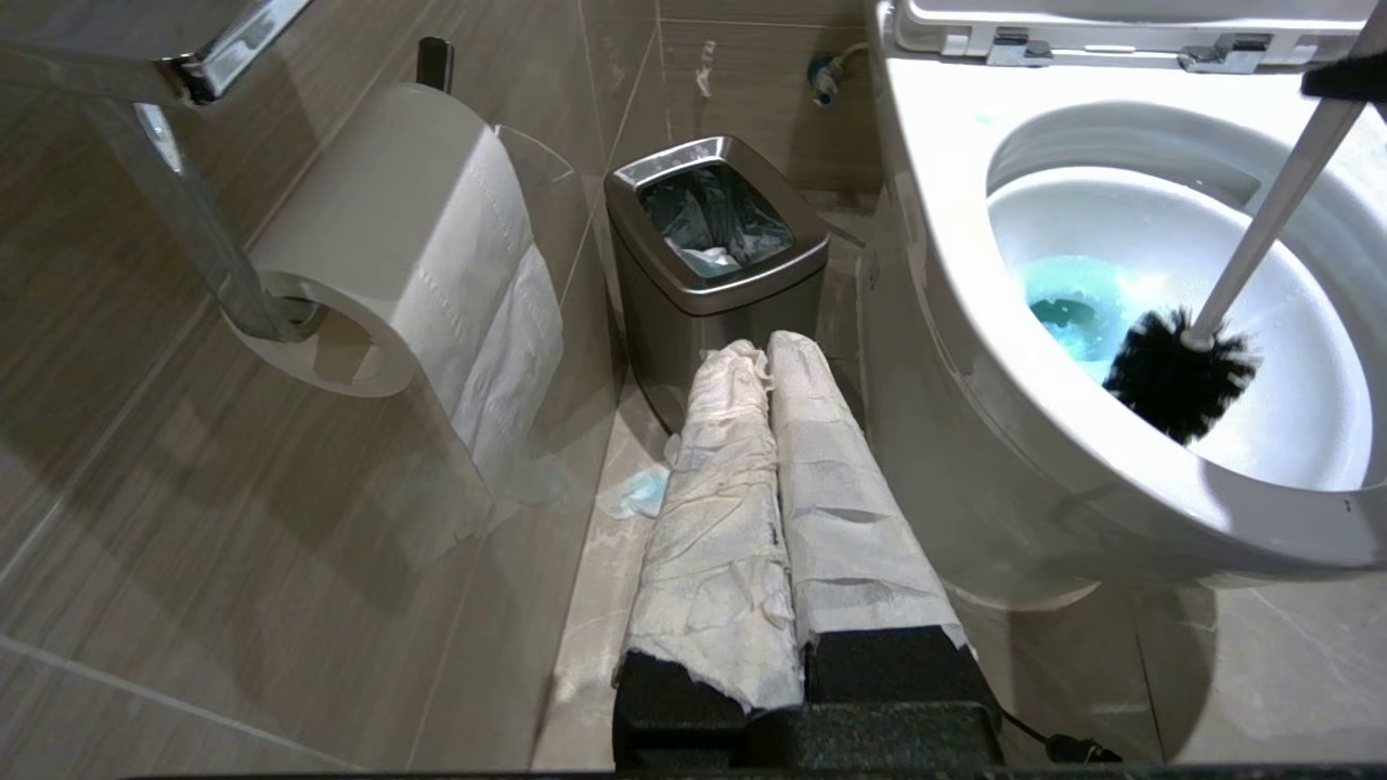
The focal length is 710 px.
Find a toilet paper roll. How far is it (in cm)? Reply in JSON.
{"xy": [397, 242], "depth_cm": 22.6}
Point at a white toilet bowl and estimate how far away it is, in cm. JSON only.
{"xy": [1086, 171], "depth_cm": 65.6}
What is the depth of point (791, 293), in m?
0.70
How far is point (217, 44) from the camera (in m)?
0.16
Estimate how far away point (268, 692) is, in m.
0.31
